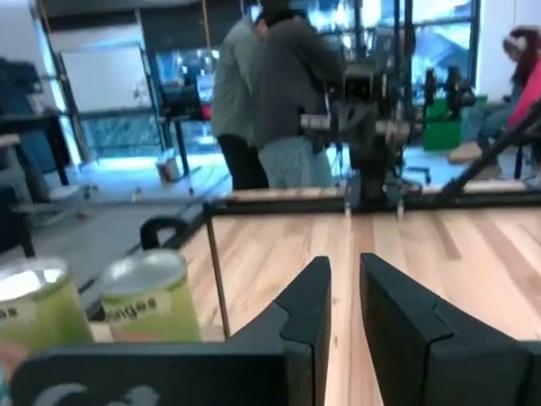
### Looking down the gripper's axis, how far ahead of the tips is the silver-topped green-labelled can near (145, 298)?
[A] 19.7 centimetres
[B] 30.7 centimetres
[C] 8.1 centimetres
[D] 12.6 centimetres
[D] 12.6 centimetres

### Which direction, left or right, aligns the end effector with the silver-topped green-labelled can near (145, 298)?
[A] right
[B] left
[B] left

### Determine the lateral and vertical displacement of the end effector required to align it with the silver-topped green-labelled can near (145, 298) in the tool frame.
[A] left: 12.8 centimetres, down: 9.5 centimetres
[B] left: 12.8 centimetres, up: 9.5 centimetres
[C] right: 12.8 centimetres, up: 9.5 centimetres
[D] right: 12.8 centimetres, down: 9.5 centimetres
[A] left: 12.8 centimetres, down: 9.5 centimetres

